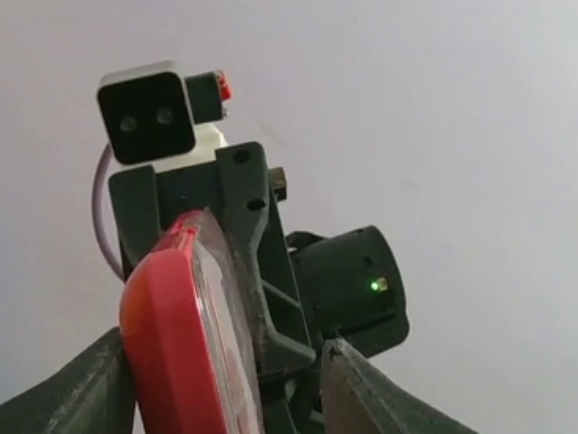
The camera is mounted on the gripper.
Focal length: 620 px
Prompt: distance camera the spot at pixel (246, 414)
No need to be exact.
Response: 0.13 m.

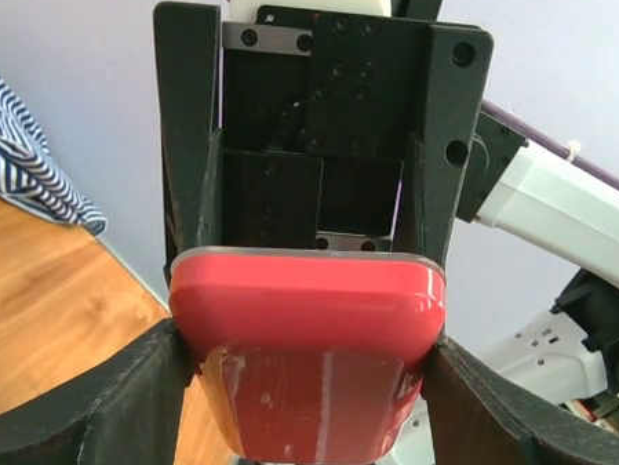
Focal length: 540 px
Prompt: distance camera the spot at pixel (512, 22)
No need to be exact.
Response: 0.66 m.

